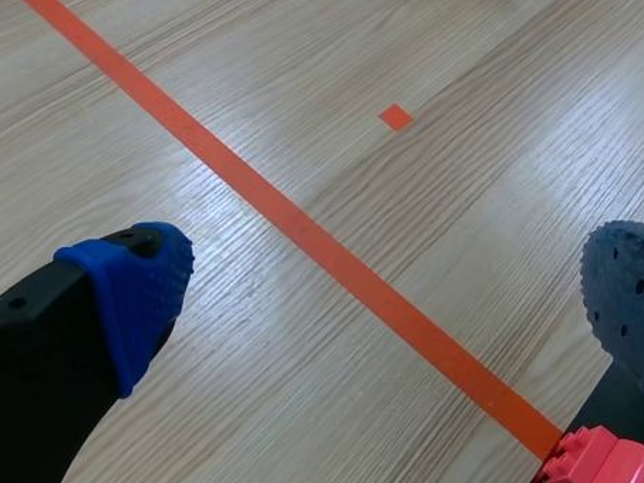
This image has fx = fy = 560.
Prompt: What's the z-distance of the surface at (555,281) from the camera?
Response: 33.1 cm.

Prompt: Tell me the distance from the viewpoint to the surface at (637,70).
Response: 41.9 cm.

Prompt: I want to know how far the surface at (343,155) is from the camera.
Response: 37.1 cm.

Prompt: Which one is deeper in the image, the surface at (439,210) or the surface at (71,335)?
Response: The surface at (439,210).

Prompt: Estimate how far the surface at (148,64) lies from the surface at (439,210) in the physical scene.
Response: 23.4 cm.

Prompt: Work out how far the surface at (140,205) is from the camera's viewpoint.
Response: 34.9 cm.

